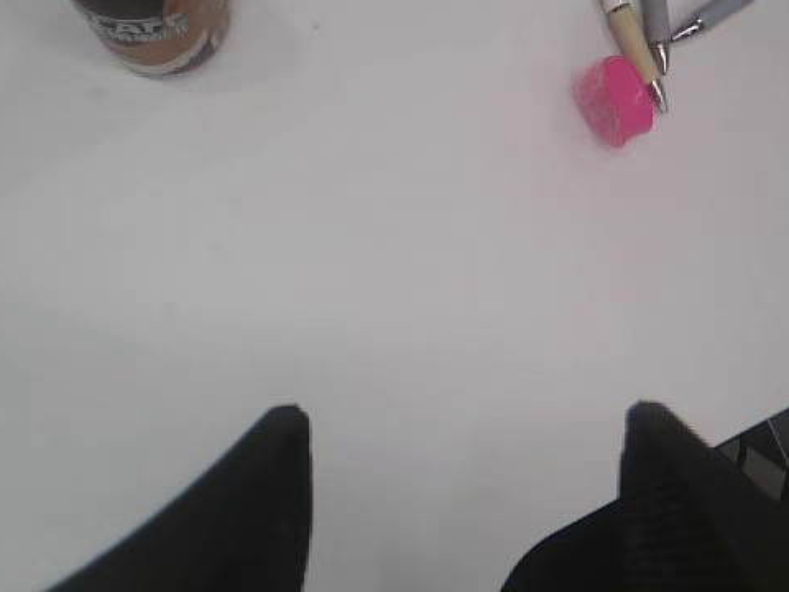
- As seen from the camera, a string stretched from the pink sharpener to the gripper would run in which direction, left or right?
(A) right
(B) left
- B
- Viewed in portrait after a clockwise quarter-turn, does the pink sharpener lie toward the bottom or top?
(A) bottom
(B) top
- A
